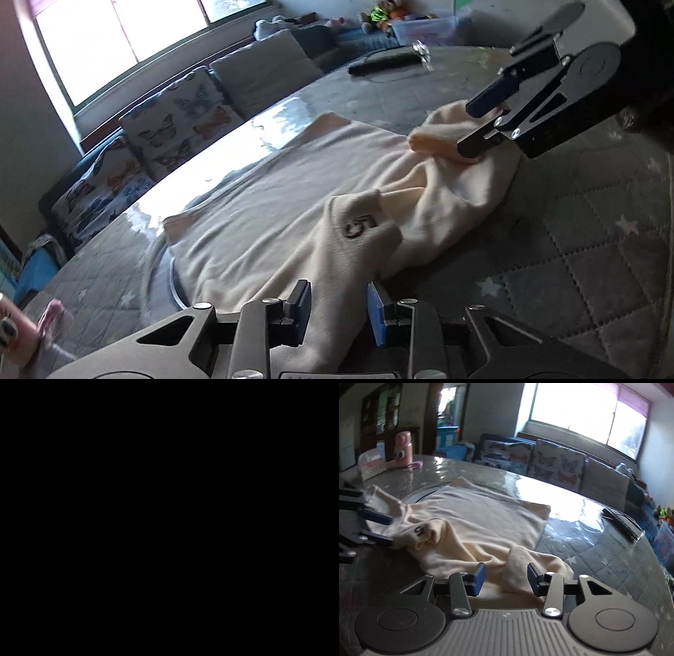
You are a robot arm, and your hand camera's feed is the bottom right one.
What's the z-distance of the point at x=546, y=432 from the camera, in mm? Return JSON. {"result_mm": 2108}
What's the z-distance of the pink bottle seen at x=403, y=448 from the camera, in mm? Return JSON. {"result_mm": 460}
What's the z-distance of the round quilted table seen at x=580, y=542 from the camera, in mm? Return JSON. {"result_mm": 313}
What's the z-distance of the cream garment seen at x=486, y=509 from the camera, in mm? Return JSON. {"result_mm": 353}
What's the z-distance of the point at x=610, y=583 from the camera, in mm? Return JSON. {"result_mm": 228}
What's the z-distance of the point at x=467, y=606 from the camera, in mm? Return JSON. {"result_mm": 60}
